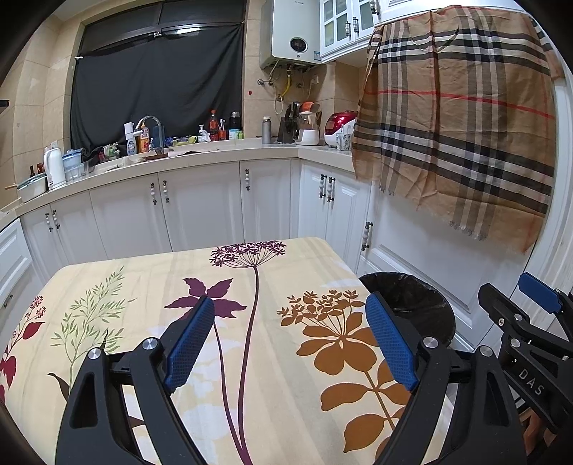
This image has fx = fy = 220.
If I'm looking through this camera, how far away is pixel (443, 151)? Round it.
Approx. 40 centimetres
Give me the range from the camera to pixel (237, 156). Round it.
Approx. 105 centimetres
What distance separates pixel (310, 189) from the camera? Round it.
Approx. 117 centimetres
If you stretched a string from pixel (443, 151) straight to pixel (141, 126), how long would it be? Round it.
Approx. 176 centimetres
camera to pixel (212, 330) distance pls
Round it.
Approx. 28 centimetres
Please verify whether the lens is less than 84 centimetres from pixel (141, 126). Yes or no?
No
